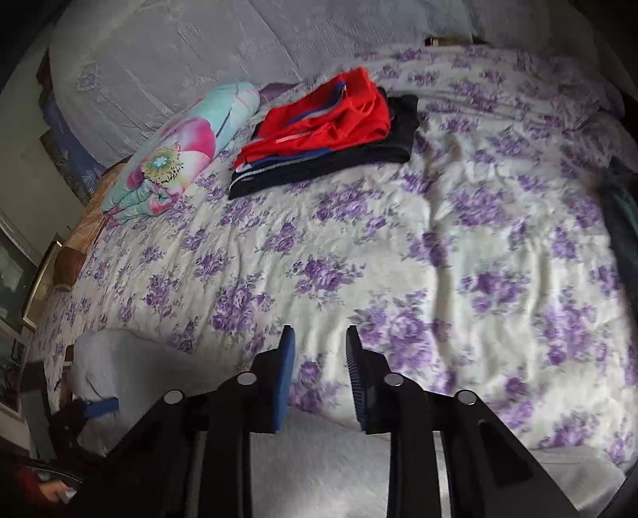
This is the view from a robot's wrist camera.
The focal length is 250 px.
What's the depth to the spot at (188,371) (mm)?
179

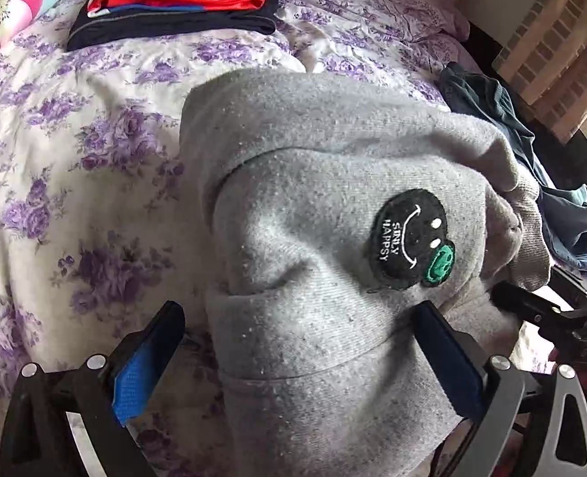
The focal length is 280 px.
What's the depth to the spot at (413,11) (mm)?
476

